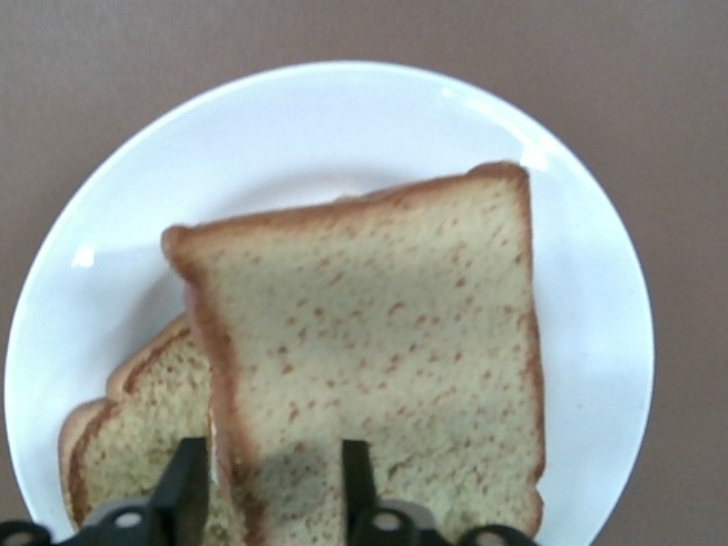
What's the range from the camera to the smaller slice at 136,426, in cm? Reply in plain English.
The camera's distance to the smaller slice at 136,426 comes out to 18.8 cm.
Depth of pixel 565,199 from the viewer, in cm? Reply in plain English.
The range from the camera to pixel 565,199 is 21.1 cm.
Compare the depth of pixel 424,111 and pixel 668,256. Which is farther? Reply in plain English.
Out of pixel 424,111 and pixel 668,256, the one further from the camera is pixel 668,256.
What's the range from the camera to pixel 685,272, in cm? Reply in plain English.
From the lens, pixel 685,272 is about 26.2 cm away.
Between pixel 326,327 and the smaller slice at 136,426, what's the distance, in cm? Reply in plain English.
A straight line from pixel 326,327 to the smaller slice at 136,426 would be 7.2 cm long.
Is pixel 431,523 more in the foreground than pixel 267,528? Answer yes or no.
yes
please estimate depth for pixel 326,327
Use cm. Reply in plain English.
Pixel 326,327 lies at roughly 17.4 cm from the camera.
